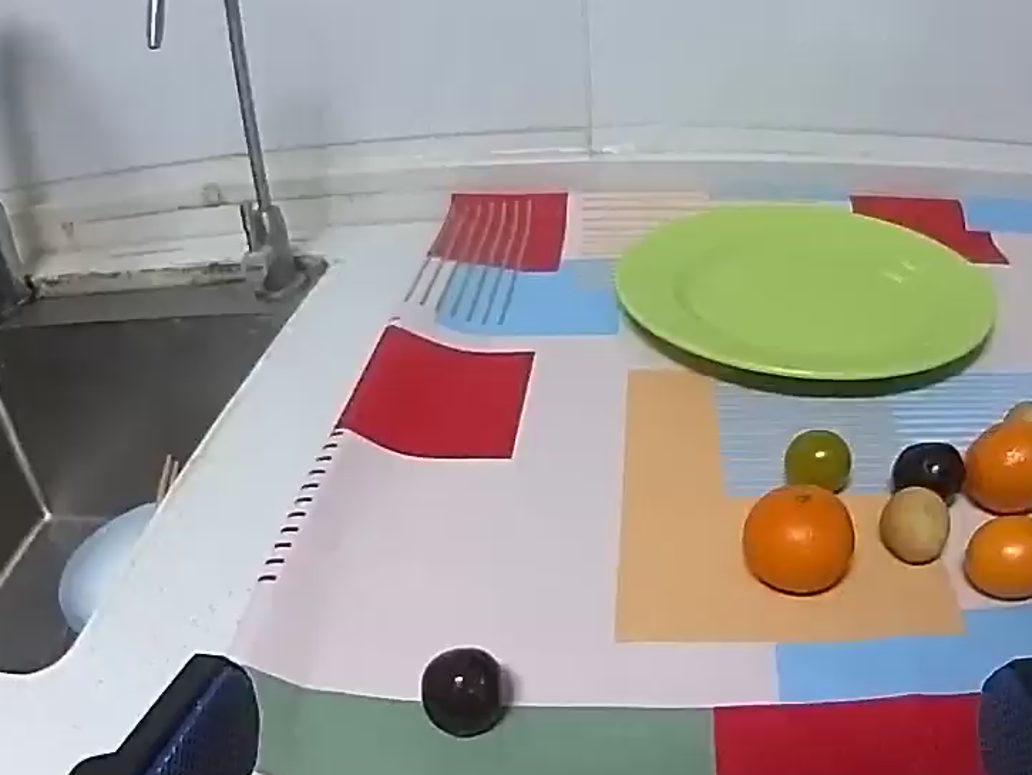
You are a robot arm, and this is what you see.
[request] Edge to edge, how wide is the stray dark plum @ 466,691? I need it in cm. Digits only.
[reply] 2.9
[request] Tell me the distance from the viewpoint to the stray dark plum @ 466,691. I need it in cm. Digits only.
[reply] 25.6
